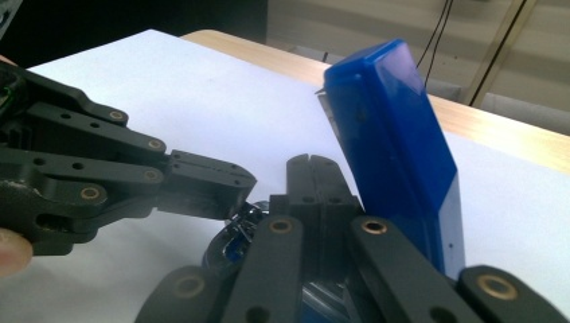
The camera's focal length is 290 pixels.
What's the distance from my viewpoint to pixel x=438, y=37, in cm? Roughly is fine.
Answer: Somewhere near 106 cm.
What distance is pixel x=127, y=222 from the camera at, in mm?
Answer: Around 175 mm.
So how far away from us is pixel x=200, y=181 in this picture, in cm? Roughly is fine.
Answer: 12 cm, roughly.
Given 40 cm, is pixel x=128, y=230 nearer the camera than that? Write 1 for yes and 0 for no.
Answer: 1
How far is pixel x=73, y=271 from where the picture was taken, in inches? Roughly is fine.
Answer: 6 in or so.
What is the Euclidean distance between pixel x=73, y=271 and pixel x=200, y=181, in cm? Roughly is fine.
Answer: Looks like 10 cm.
